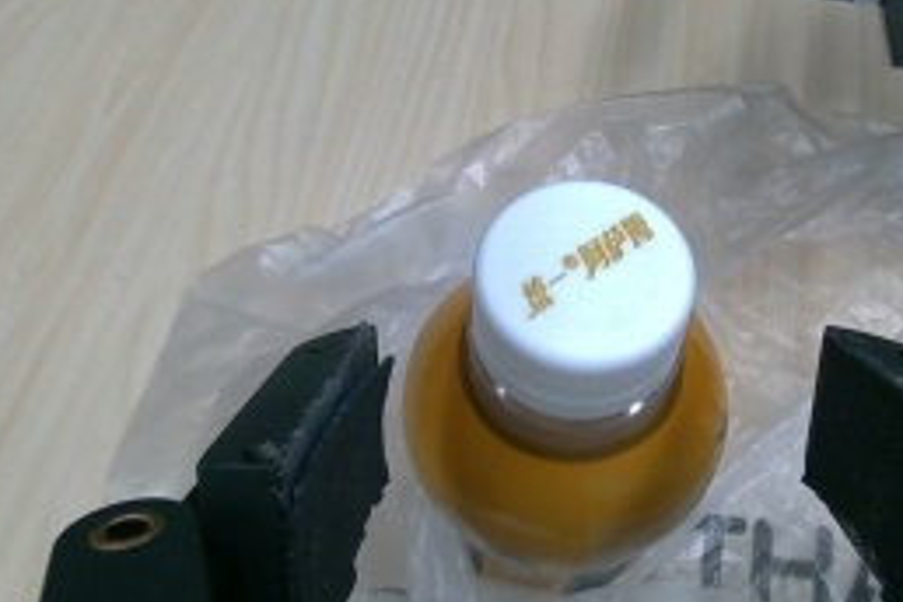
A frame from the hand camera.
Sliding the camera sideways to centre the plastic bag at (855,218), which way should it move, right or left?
right
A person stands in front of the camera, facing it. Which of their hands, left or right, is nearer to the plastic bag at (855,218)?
left
